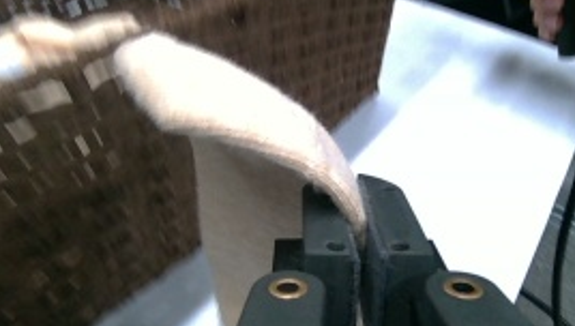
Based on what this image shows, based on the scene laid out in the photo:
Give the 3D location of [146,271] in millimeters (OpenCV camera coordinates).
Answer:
(-64, 50, 213)

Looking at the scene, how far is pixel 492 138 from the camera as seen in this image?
335 mm

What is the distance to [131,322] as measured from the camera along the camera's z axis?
20.7cm

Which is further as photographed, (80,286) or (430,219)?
(430,219)

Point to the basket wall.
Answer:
(7,254)

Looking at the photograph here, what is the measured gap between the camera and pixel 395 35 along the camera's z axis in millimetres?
451

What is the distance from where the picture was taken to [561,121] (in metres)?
0.36

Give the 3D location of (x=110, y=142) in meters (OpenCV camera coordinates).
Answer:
(-0.060, -0.007, 0.161)

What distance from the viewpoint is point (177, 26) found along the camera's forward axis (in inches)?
6.34

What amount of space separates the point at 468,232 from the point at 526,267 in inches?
1.38

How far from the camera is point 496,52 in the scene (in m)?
0.44

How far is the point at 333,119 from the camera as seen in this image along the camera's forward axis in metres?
0.31

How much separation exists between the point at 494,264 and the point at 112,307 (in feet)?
0.64

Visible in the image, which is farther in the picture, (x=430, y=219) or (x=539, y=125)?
(x=539, y=125)

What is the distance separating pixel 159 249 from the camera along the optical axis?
213 mm

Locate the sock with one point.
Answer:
(256, 112)

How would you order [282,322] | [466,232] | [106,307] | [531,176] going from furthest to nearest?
[531,176], [466,232], [106,307], [282,322]

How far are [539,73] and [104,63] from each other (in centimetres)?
39.0

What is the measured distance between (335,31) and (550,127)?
200 millimetres
